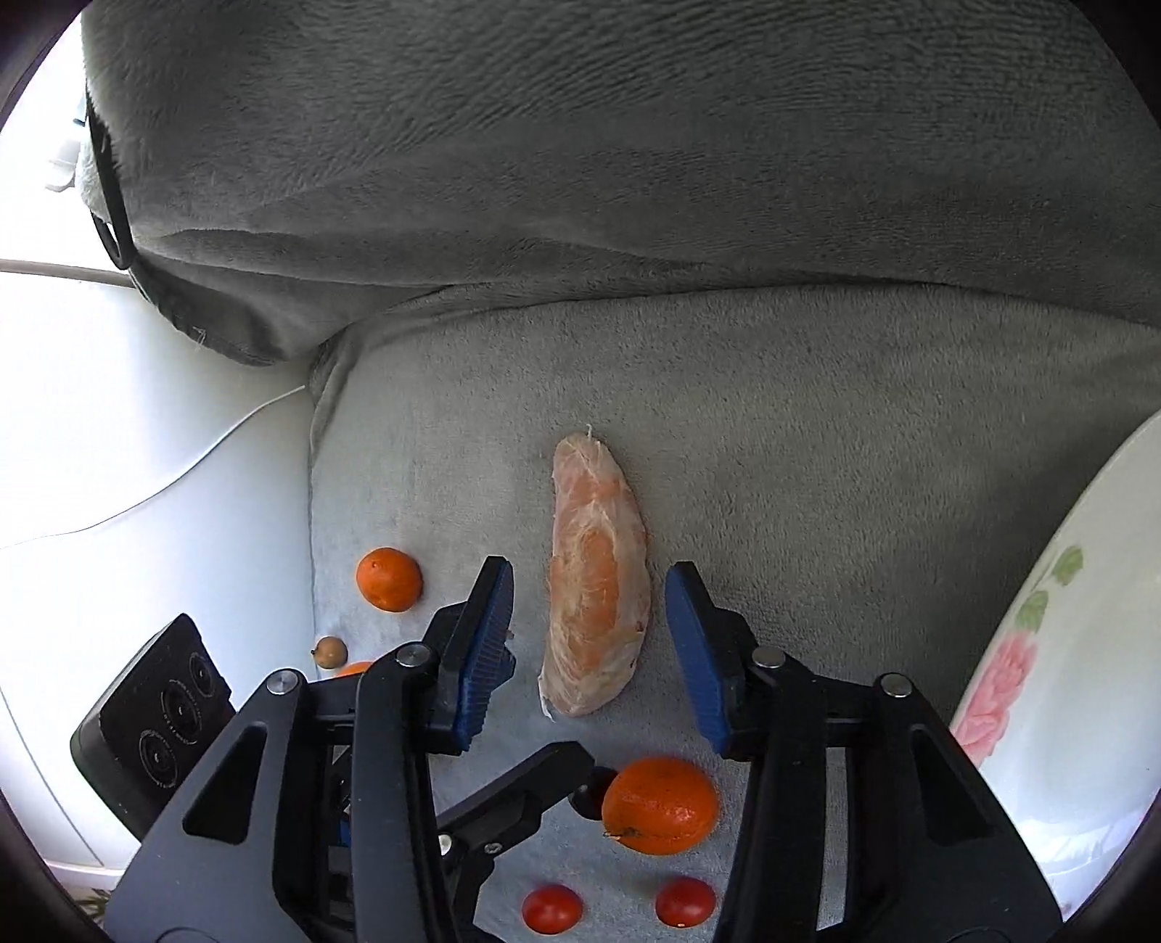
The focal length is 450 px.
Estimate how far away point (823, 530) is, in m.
0.115
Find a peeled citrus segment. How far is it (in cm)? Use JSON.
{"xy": [596, 592], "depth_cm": 13.3}
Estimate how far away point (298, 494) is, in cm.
34.5
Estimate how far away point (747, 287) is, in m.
0.135
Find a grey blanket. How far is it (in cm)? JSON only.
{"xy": [834, 450], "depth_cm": 11.5}
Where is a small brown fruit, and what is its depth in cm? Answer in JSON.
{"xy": [329, 651], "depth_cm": 28.7}
